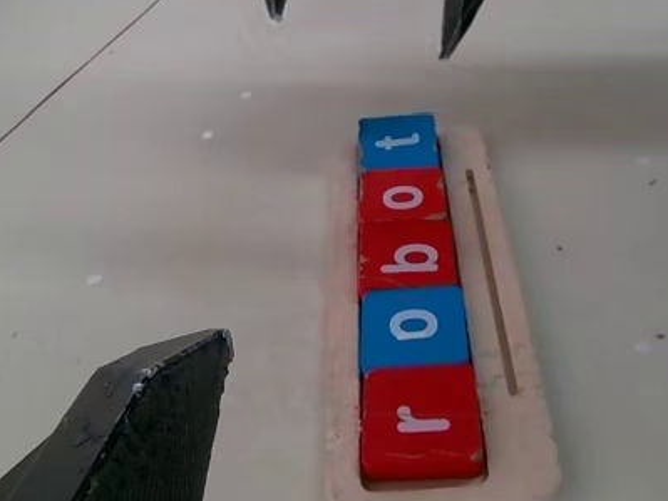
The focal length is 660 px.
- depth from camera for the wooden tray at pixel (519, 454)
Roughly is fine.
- Maybe 6 in.
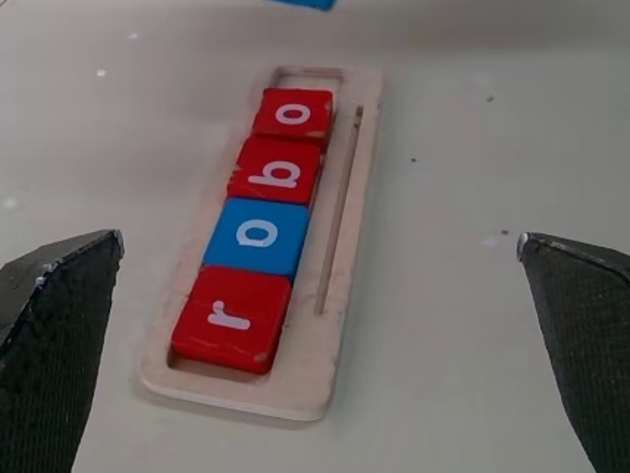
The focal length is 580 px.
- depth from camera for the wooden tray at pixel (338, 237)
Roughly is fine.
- Maybe 8 in.
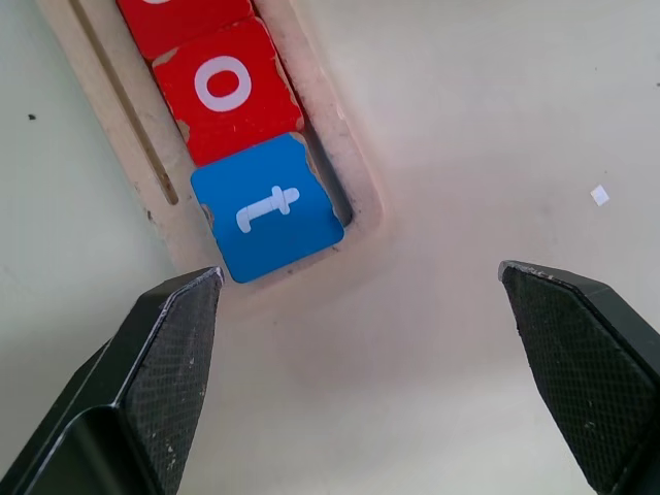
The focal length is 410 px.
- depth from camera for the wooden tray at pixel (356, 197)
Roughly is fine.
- Maybe 5 in.
